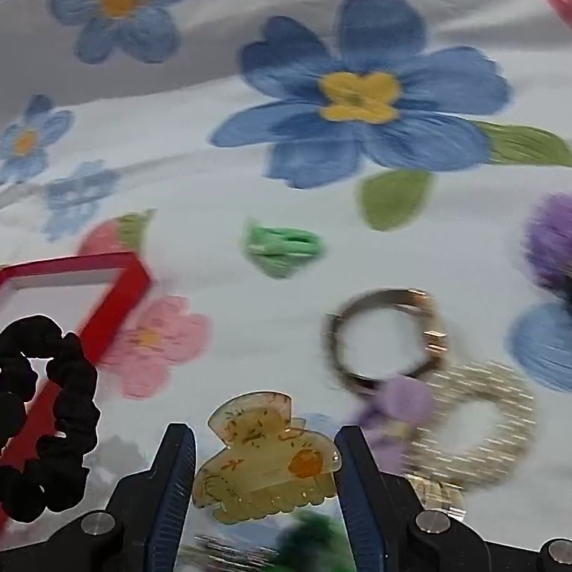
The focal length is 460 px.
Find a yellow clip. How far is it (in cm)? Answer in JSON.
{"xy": [273, 464], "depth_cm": 12.1}
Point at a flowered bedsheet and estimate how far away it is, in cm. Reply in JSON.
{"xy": [380, 38], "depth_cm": 39.8}
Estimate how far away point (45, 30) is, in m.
0.438
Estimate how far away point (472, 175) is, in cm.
29.6
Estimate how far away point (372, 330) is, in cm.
24.4
